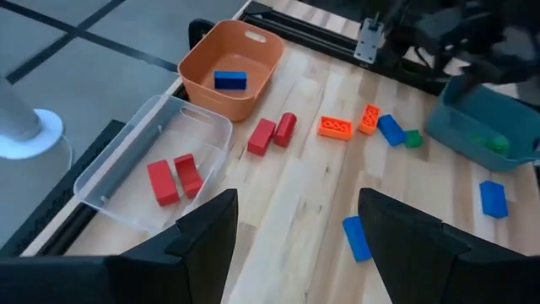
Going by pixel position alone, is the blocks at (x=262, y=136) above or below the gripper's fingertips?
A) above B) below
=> A)
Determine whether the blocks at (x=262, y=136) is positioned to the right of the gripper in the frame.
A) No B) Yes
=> A)
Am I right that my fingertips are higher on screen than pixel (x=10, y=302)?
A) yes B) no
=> A)
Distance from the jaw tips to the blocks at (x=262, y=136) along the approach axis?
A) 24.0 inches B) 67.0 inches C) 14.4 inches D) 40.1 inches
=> C)
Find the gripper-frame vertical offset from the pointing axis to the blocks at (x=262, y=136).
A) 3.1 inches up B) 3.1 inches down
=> B)
